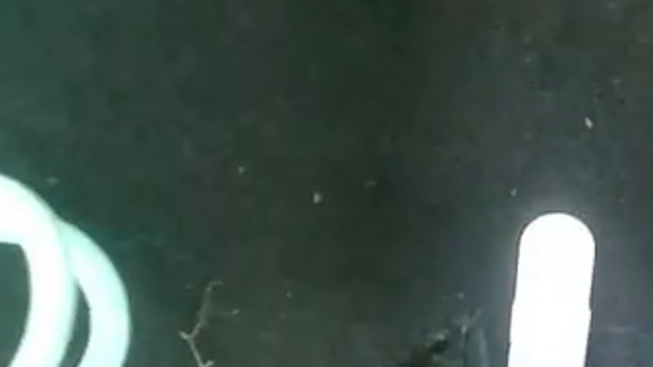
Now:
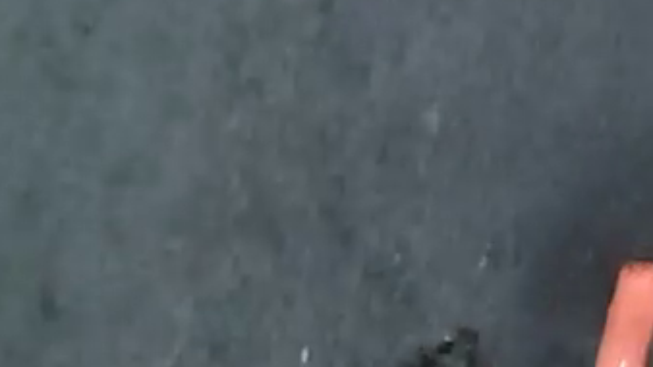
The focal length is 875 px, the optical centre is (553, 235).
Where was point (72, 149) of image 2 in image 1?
out of view
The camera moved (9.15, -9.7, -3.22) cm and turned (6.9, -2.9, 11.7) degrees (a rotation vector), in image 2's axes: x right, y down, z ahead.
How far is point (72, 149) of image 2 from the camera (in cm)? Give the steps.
Match in image 1: out of view, so can't triangulate
Depth by eye: about 12.7 cm
